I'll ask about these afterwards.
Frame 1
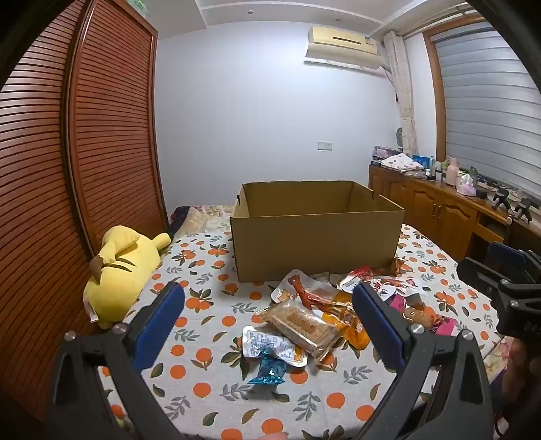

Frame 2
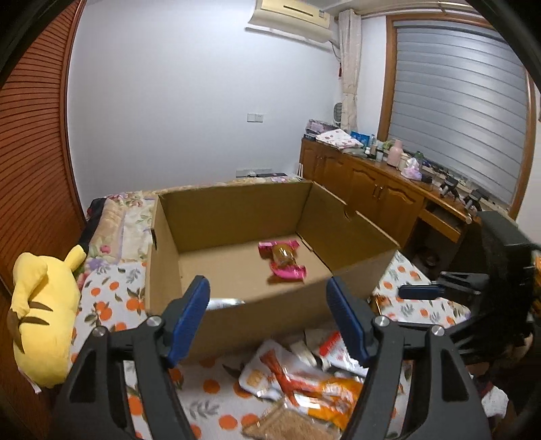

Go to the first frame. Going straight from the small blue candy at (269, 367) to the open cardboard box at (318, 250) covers 205 mm.
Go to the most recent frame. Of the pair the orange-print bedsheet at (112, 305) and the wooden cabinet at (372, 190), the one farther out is the wooden cabinet.
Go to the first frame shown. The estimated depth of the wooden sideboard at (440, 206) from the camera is 1185 mm.
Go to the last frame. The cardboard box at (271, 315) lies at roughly 191 mm from the camera.
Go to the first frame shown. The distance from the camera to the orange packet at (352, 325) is 238 mm.
